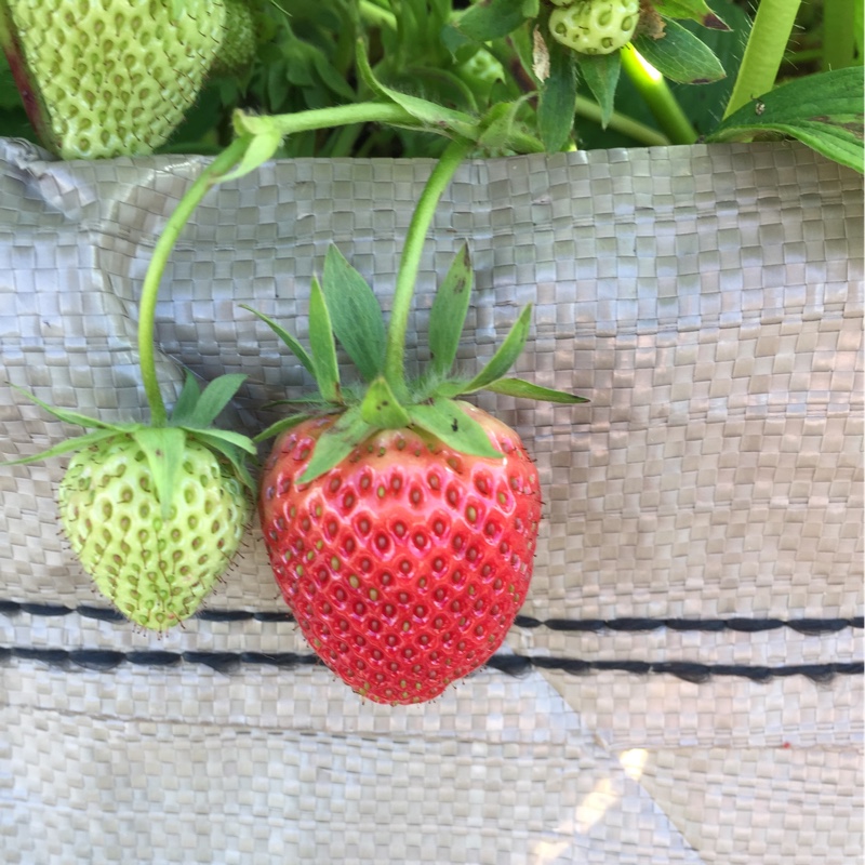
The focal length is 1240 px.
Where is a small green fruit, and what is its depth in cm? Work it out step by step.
Pixel: (141, 529)
Edges: (71, 462), (216, 579)
Span in pixels = √((216 − 71)² + (579 − 462)²) = 186 px
Physical span ≈ 2.5 cm
Depth = focal length × physical span / span in pixels = 1240 × 2.5 / 186 = 16.7 cm
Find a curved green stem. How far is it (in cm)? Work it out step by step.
Pixel: (160, 268)
Edges: (151, 422), (238, 138)
Span in pixels = √((238 − 151)² + (422 − 138)²) = 297 px
Physical span ≈ 3.7 cm
Depth = focal length × physical span / span in pixels = 1240 × 3.7 / 297 = 15.4 cm
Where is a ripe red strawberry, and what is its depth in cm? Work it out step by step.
Pixel: (400, 489)
Edges: (404, 701), (443, 156)
Span in pixels = √((443 − 404)² + (701 − 156)²) = 546 px
Physical span ≈ 7.4 cm
Depth = focal length × physical span / span in pixels = 1240 × 7.4 / 546 = 16.8 cm
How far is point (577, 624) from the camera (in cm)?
21.0
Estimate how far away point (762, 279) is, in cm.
17.8
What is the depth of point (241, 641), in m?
0.211
